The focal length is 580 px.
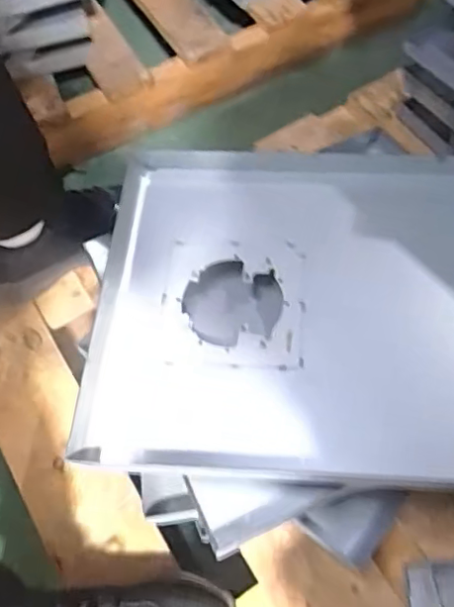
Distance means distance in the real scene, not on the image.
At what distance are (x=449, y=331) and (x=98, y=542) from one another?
1.248 ft

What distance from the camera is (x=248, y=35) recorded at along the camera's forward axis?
0.98 meters

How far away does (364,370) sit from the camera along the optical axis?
19.25 inches

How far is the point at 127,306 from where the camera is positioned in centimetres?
53.8

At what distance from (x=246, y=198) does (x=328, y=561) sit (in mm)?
367

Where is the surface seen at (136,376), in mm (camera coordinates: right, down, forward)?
(-79, 64, 504)

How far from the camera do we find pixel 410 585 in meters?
0.51

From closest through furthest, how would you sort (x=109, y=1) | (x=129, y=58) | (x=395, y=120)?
(x=395, y=120) → (x=129, y=58) → (x=109, y=1)

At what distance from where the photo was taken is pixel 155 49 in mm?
1253

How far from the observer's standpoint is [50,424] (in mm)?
605

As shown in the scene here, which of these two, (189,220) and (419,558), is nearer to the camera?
(419,558)

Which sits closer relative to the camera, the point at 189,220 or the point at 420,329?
the point at 420,329

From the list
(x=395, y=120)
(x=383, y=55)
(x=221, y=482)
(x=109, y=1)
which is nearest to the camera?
(x=221, y=482)

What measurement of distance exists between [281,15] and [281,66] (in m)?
0.08

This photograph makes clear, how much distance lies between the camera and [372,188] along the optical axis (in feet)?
1.97

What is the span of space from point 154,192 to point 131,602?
0.39m

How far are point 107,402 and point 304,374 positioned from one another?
6.73 inches

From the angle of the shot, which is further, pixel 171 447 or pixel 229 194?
pixel 229 194

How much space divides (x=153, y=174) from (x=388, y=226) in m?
0.25

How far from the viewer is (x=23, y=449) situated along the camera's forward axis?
0.60 meters

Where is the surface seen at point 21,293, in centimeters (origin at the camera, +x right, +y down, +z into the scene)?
(-23.7, -1.1, 67.3)

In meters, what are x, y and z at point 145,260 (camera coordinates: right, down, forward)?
(-0.079, -0.041, 0.567)

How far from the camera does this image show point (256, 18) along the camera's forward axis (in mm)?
991
